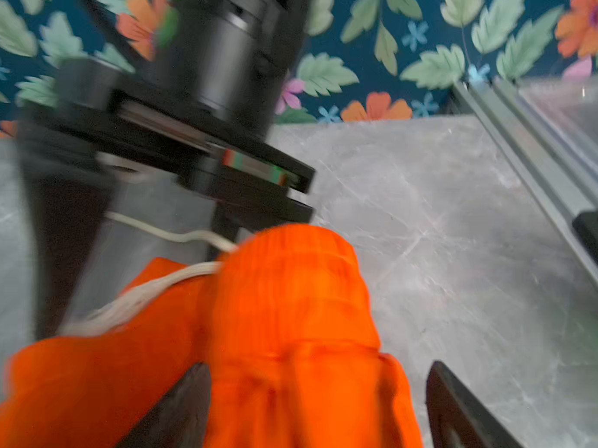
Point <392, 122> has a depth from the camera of 31.4cm.
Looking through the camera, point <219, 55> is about 10.3cm away.
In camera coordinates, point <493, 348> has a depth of 16.3cm.
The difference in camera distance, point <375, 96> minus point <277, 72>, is 25.7cm.
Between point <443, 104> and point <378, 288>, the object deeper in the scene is point <443, 104>.
